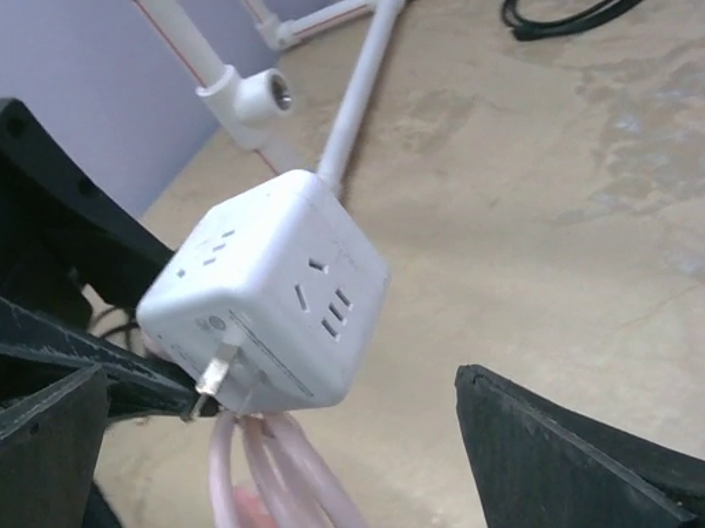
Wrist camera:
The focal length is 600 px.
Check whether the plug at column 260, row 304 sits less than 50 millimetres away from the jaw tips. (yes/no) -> yes
